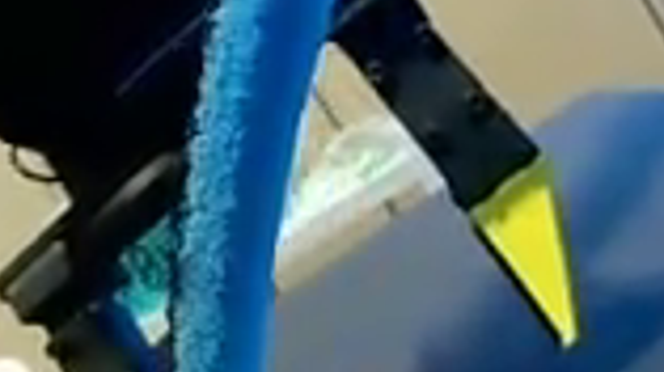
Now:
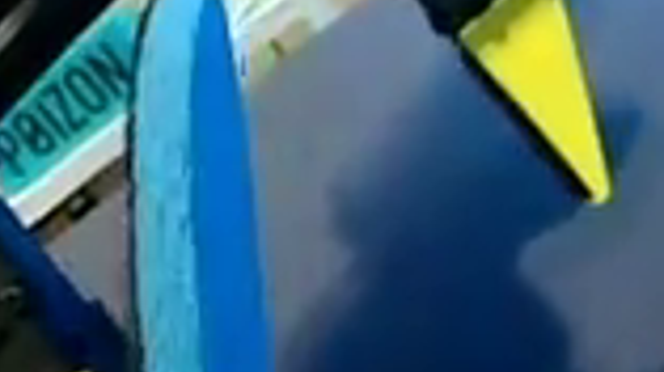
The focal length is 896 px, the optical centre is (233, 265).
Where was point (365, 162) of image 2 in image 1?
[449, 321]
